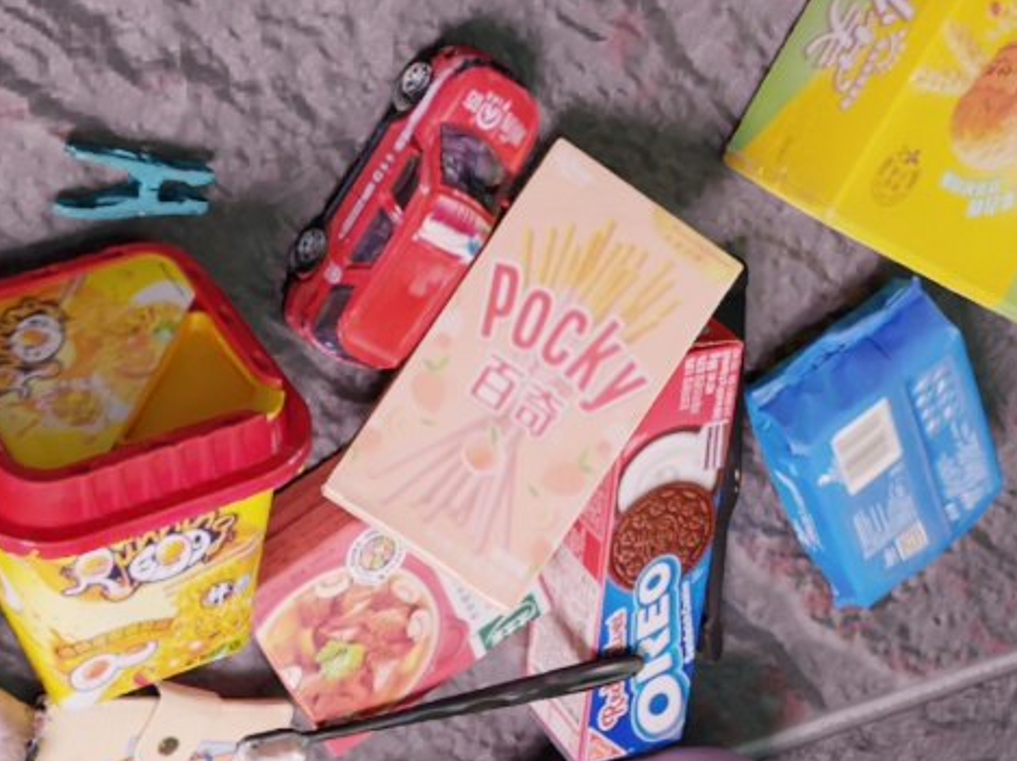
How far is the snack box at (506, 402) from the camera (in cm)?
73.3
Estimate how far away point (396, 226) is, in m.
0.684
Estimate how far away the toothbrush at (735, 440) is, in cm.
86.9
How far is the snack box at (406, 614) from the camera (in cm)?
80.1
